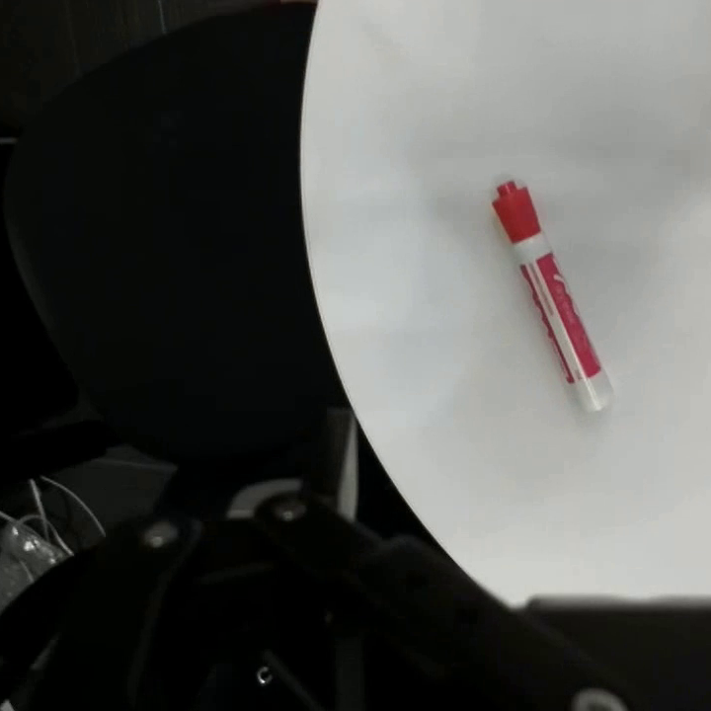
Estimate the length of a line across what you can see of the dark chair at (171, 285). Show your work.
Actual span ≈ 42.7 cm
Edges: (153, 40), (185, 463)
Span in the image = √((185 − 153)² + (463 − 40)²) = 424 px
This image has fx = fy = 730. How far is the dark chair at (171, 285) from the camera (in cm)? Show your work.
Depth = focal length × actual span ÷ span in the image = 730 × 42.7 ÷ 424 = 73.5 cm
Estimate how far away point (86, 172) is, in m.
0.724
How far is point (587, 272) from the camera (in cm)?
36.0
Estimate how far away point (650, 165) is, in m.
0.337
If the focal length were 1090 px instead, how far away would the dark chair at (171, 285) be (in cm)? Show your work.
Depth = focal length × actual span ÷ span in the image = 1090 × 42.7 ÷ 424 = 109.8 cm
